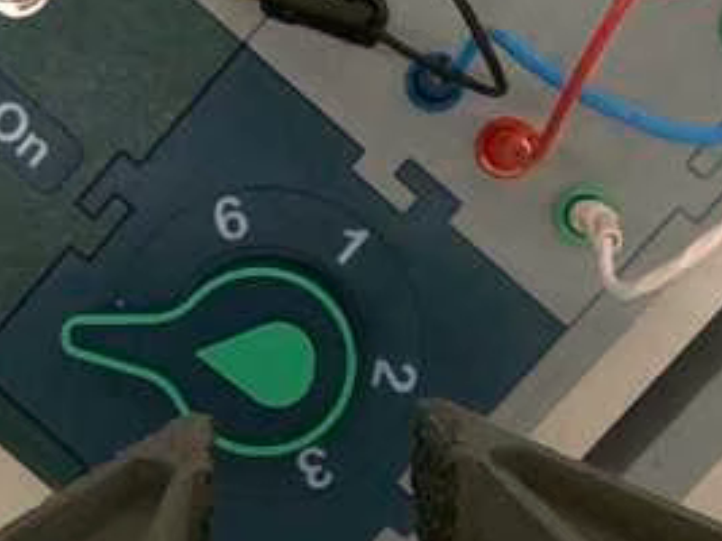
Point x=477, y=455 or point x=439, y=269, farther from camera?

point x=439, y=269

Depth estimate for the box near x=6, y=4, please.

around 0.265 m

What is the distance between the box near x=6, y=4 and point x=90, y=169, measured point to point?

around 0.044 m

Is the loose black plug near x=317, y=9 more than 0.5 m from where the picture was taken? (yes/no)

no

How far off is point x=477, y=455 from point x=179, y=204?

around 0.162 m

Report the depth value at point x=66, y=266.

around 0.270 m

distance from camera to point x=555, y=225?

around 0.274 m

